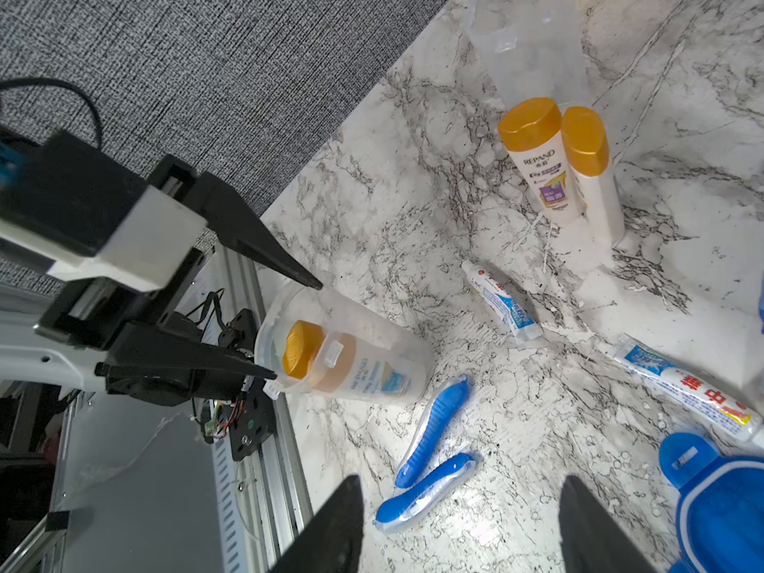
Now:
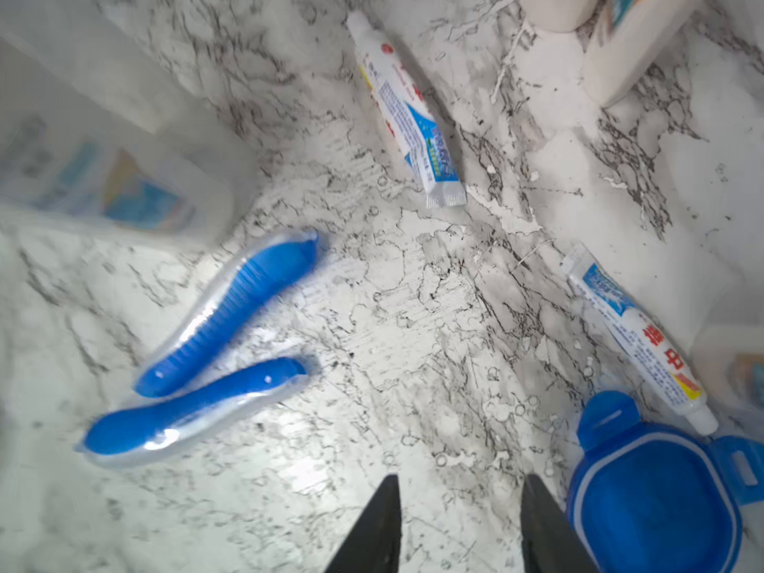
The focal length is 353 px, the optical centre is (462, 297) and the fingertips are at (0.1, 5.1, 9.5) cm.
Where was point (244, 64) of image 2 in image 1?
[421, 304]
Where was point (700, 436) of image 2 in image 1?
out of view
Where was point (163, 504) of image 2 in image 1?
[414, 560]
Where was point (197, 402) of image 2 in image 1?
[423, 487]
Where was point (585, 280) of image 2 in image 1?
[627, 358]
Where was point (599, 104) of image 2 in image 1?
[610, 247]
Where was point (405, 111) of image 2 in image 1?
[496, 297]
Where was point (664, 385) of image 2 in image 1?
[718, 419]
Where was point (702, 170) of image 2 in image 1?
[701, 257]
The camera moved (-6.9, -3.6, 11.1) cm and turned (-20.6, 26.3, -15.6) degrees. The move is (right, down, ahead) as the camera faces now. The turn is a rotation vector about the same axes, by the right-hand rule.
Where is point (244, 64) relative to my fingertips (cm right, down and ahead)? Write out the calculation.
In image 1: (421, 304)
Lens distortion: small, but non-square pixels can throw off triangulation
Depth ≈ 19.6 cm
Right of the camera ≈ -12.1 cm
Down from the camera ≈ -12.1 cm
From the fingertips = (right, down, depth) - fingertips = (-12.1, -12.1, 19.6) - (0.1, 5.1, 9.5) = (-12.2, -17.2, 10.1) cm
Is that point where the fingertips would close? no
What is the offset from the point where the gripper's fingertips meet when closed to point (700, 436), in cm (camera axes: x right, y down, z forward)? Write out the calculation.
In image 1: out of view, so can't triangulate
Depth ≈ 18.4 cm
Right of the camera ≈ 12.5 cm
Down from the camera ≈ 6.8 cm
From the fingertips = (right, down, depth) - fingertips = (12.5, 6.8, 18.4) - (0.1, 5.1, 9.5) = (12.4, 1.7, 8.9) cm
Is that point where the fingertips would close? no
